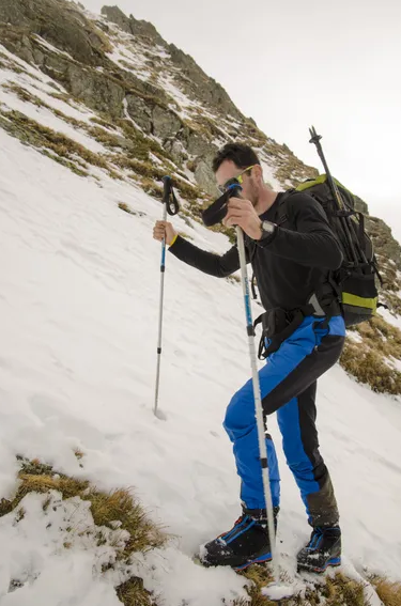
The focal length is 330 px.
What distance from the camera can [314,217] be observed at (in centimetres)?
258

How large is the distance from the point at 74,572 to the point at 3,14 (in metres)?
48.8

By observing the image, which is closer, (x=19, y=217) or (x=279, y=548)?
(x=279, y=548)

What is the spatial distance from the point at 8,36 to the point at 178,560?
4103 cm

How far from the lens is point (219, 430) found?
4419 mm

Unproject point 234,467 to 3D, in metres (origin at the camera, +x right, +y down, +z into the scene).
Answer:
(0.40, 1.93, 3.79)

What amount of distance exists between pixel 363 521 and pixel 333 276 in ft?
11.6

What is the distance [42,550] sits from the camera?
6.41 feet

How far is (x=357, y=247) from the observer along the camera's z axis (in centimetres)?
291

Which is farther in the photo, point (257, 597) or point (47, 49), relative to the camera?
point (47, 49)

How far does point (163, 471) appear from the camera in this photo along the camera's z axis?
124 inches

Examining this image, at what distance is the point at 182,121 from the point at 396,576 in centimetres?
3830

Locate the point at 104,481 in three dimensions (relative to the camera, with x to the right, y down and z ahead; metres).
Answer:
(-0.78, 1.46, 2.64)

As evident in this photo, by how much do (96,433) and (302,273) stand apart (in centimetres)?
243

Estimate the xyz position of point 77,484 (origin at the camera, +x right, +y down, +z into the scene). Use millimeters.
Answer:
(-929, 1374, 2446)

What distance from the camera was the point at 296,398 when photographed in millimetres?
3029

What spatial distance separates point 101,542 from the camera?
214 centimetres

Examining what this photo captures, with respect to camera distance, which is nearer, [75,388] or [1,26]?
[75,388]

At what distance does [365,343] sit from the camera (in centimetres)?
1162

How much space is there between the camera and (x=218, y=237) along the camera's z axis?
53.7 ft

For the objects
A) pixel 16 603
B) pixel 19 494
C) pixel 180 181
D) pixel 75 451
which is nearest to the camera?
pixel 16 603

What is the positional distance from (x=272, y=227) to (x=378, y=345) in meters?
11.7

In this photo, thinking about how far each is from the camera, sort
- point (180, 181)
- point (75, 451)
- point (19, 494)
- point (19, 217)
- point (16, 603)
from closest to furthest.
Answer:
point (16, 603) < point (19, 494) < point (75, 451) < point (19, 217) < point (180, 181)
